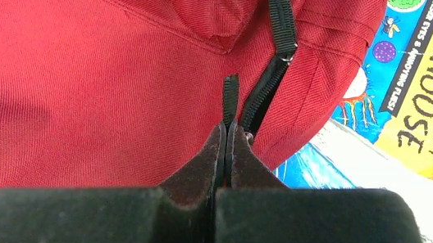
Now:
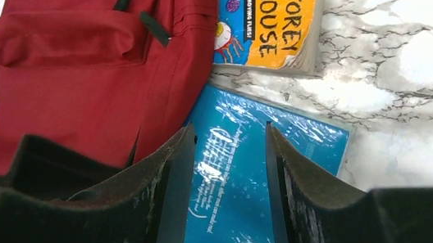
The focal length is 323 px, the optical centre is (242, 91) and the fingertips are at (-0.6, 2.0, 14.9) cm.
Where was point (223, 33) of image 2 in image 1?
[354, 82]
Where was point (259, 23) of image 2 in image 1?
[411, 99]
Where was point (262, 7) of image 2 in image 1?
[424, 82]
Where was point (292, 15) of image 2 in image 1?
out of view
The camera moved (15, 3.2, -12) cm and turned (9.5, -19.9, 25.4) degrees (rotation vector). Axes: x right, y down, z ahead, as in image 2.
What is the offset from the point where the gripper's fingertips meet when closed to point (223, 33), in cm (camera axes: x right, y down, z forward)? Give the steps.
Match in image 1: (354, 82)
Lens distortion: small
With the camera's turn undone = (354, 82) rotated by (-9.5, 19.9, -25.4) degrees = (492, 53)
Parallax in x = 492 - 223 = 269 px
Pixels from centre = 492 - 242 = 250 px
Depth = (focal length × move right - pixels from centre × move ahead) / parallax = (323 × 15 - 250 × (-12)) / 269 = (4845 - (-3000)) / 269 = 7845 / 269 = 29.2 cm
Right of the camera = (x - centre x) × depth / focal length = (223 - 242) × 29.2 / 323 = -1.7 cm
Down from the camera = (y - centre y) × depth / focal length = (33 - 91) × 29.2 / 323 = -5.2 cm
Offset = (right, down, depth) - fingertips = (-1.7, -5.2, 29.2) - (-0.6, 2.0, 14.9) = (-1.1, -7.2, 14.3) cm
Is that point where the fingertips would close? no
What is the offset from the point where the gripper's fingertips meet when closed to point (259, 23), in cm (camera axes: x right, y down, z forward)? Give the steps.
Match in image 1: (411, 99)
Lens distortion: small
With the camera's turn undone = (411, 99) rotated by (-9.5, 19.9, -25.4) degrees = (584, 37)
Parallax in x = 584 - 259 = 325 px
Pixels from centre = 584 - 242 = 342 px
Depth = (focal length × move right - pixels from centre × move ahead) / parallax = (323 × 15 - 342 × (-12)) / 325 = (4845 - (-4104)) / 325 = 8949 / 325 = 27.5 cm
Right of the camera = (x - centre x) × depth / focal length = (259 - 242) × 27.5 / 323 = 1.4 cm
Down from the camera = (y - centre y) × depth / focal length = (23 - 91) × 27.5 / 323 = -5.8 cm
Offset = (right, down, depth) - fingertips = (1.4, -5.8, 27.5) - (-0.6, 2.0, 14.9) = (2.0, -7.8, 12.6) cm
Is that point where the fingertips would close? no
